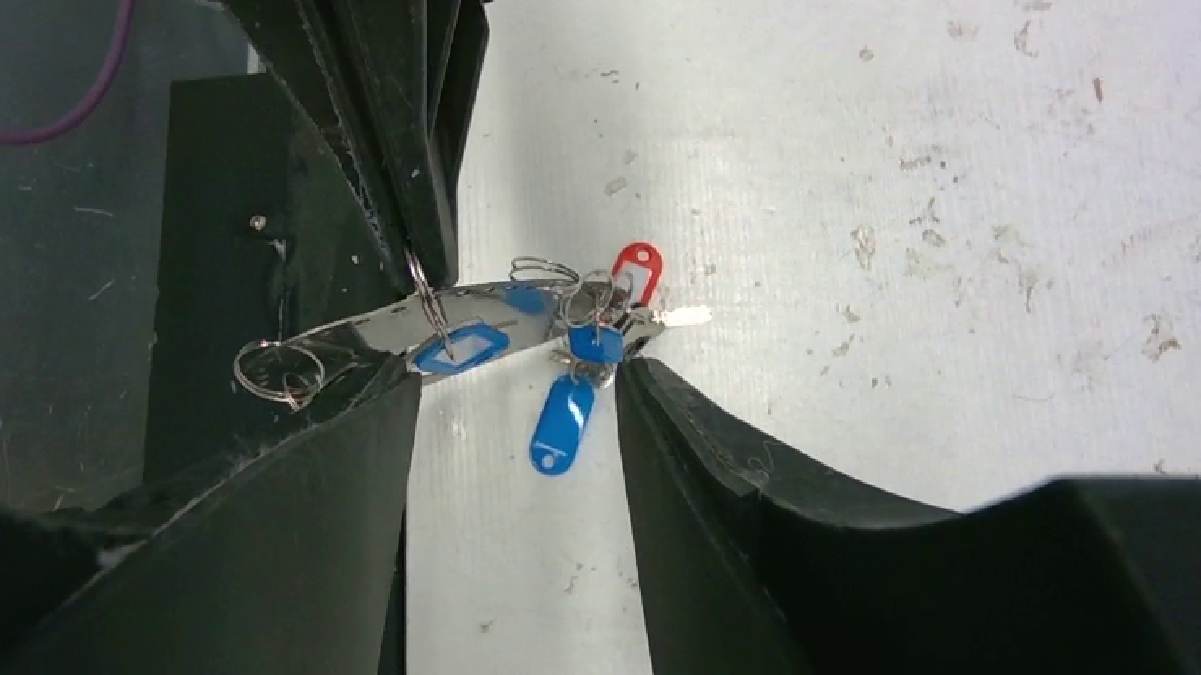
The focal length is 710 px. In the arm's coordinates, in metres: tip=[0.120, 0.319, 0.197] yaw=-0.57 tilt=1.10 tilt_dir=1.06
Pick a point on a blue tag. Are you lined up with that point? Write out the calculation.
Blue tag: pixel (568, 406)
Going straight down, the gripper lands at: (568, 410)
Offset right in the picture ≈ 0.001 m
Offset up in the picture ≈ 0.002 m
Picture right, in the arm's axes = (cos(yaw), sin(yaw)) = (cos(-0.57), sin(-0.57)) = (0.842, -0.540)
Picture up, in the arm's axes = (-sin(yaw), cos(yaw)) = (0.540, 0.842)
Move = offset right × picture right + offset up × picture up = 0.001 × (0.842, -0.540) + 0.002 × (0.540, 0.842) = (0.002, 0.001) m
New position = tip + move = (0.120, 0.319) + (0.002, 0.001) = (0.122, 0.320) m
Distance to move = √(0.002² + 0.001²) = 0.002 m
Lined up (within 0.02 m)? 0.002 < 0.02, so yes
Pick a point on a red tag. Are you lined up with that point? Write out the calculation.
Red tag: pixel (640, 262)
Going straight down, the gripper lands at: (568, 410)
Offset right in the picture ≈ 0.037 m
Offset up in the picture ≈ 0.072 m
Picture right, in the arm's axes = (cos(yaw), sin(yaw)) = (cos(-0.57), sin(-0.57)) = (0.842, -0.540)
Picture up, in the arm's axes = (-sin(yaw), cos(yaw)) = (0.540, 0.842)
Move = offset right × picture right + offset up × picture up = 0.037 × (0.842, -0.540) + 0.072 × (0.540, 0.842) = (0.070, 0.041) m
New position = tip + move = (0.120, 0.319) + (0.070, 0.041) = (0.190, 0.360) m
Distance to move = √(0.070² + 0.041²) = 0.081 m
Lined up (within 0.02 m)? 0.081 ≥ 0.02, so no
